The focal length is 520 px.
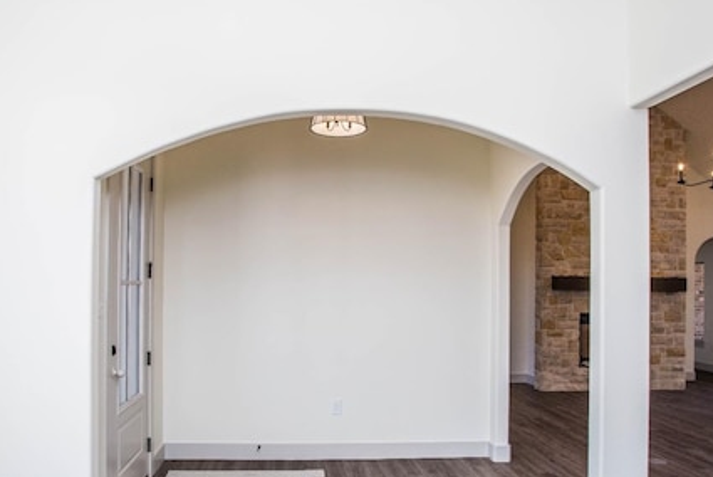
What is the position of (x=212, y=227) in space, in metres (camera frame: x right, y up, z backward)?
(-1.21, 0.08, -4.35)

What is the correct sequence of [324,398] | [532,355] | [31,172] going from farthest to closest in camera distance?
[532,355]
[324,398]
[31,172]

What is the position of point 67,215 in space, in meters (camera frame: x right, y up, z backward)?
(-1.41, 0.11, -2.51)

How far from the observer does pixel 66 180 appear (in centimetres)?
252

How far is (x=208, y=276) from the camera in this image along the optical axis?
14.1 ft

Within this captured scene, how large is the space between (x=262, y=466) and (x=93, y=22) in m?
3.28

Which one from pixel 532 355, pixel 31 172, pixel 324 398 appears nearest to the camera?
pixel 31 172

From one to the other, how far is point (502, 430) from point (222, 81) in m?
3.51

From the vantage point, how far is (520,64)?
2839 millimetres

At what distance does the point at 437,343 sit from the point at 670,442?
2.68 meters

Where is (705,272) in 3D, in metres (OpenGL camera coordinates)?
(6.32, -0.66, -9.89)

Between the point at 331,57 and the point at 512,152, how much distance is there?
6.56 feet

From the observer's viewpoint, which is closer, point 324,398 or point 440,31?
point 440,31

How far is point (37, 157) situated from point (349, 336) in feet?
8.88

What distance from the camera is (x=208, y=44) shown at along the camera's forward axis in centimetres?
265

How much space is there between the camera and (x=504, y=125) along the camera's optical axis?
279 centimetres

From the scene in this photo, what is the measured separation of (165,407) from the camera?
13.7 feet

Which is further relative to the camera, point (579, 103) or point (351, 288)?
point (351, 288)

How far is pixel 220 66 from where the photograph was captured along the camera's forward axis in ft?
8.66

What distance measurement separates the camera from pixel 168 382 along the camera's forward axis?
13.8 feet

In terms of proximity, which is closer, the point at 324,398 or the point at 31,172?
the point at 31,172

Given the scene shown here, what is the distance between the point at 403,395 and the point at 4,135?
338 cm

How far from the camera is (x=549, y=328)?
25.7 ft
